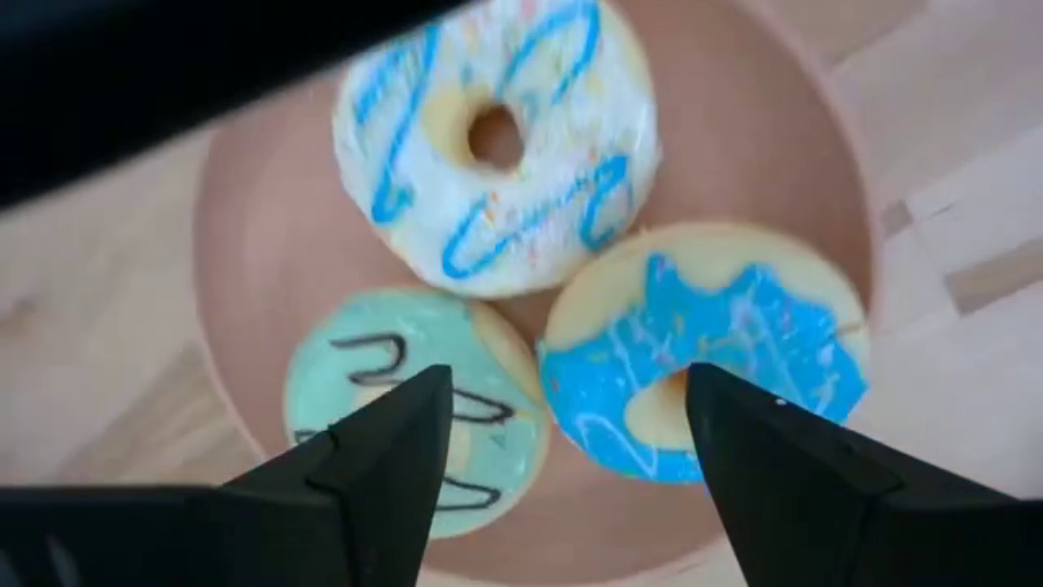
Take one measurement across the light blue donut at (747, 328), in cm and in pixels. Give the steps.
True size ≈ 6.7 cm
Edges: (556, 417), (822, 305)
Apparent size = √((822 - 556)² + (417 - 305)²) = 289 px
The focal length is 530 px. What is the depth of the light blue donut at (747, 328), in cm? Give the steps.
Depth = focal length × true size / apparent size = 530 × 6.7 / 289 = 12.3 cm
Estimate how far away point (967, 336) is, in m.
0.170
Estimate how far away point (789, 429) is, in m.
0.074
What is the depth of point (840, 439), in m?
0.071
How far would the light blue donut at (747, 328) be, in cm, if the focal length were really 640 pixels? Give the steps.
Depth = focal length × true size / apparent size = 640 × 6.7 / 289 = 14.8 cm
